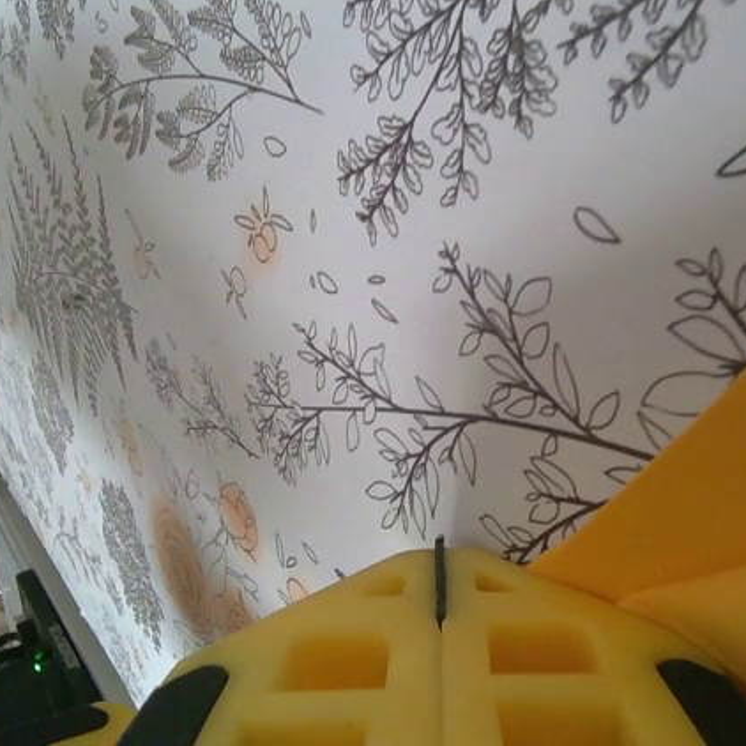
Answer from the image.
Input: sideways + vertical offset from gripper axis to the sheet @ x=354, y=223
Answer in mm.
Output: 12 left / 43 up
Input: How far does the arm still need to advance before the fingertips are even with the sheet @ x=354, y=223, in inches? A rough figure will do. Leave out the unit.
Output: 1
